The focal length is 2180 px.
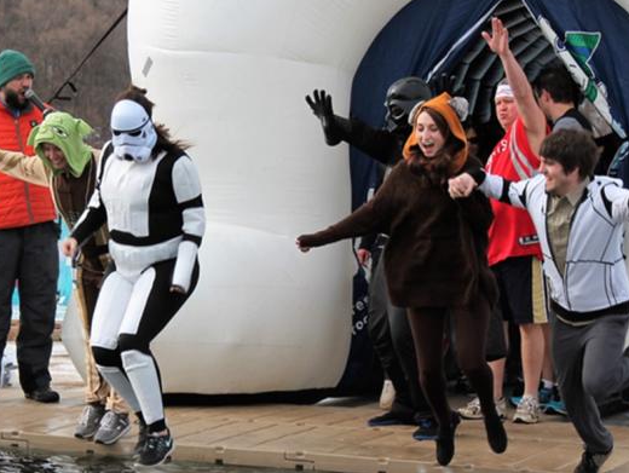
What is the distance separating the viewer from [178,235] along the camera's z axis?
29.2 ft

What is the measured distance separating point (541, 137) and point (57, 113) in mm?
2226

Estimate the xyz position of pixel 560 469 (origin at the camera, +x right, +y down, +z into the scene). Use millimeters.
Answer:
(954, 905, 8446)

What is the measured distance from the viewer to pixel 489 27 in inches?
452

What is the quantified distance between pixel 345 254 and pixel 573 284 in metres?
3.38

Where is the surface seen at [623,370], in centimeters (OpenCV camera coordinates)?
(112, 49, 792)

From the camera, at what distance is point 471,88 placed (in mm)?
12004

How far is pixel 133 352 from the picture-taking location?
340 inches

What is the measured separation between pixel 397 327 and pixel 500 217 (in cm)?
116

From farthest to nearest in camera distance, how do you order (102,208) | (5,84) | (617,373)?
(5,84)
(102,208)
(617,373)

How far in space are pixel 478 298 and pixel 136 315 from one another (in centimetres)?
136

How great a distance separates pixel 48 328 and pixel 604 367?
4.57 meters

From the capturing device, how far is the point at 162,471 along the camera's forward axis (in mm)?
8903

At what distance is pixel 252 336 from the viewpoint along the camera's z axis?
10685mm

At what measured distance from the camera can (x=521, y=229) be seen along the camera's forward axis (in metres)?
10.3

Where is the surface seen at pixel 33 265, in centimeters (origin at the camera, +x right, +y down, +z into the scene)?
(-148, 15, 1151)

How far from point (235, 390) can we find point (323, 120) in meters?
1.56

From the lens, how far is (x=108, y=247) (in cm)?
992

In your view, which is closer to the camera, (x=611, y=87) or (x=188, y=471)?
(x=188, y=471)

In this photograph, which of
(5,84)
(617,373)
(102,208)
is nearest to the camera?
(617,373)

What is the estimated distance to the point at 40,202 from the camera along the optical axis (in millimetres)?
11462

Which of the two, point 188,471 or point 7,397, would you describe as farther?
point 7,397
